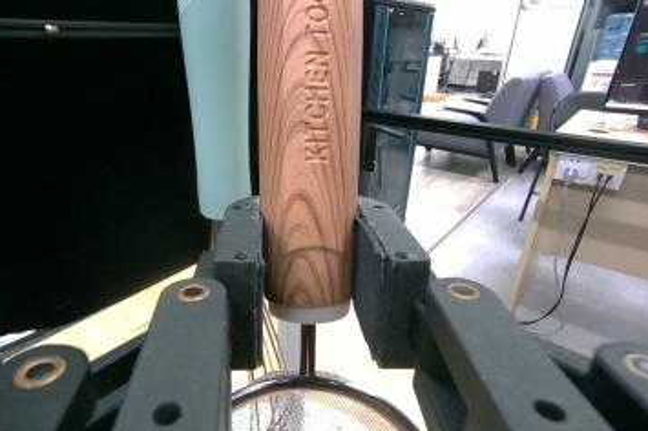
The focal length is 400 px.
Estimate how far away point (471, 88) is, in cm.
437.6
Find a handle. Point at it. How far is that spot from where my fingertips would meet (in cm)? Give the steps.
Where the fingertips would meet: pixel (313, 241), depth ≈ 11.2 cm
Handle: pixel (309, 137), depth ≈ 8.9 cm
Ahead = object depth − fingertip depth = 8.9 − 11.2 = -2.3 cm
Right of the fingertips ≈ -0.3 cm
Down from the fingertips ≈ -2.5 cm
Distance = √(ahead² + right² + down²) = √((-2.3)² + (-0.3)² + (-2.5)²) = 3.4 cm
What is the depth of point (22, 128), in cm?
100.2
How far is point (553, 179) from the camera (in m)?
1.291
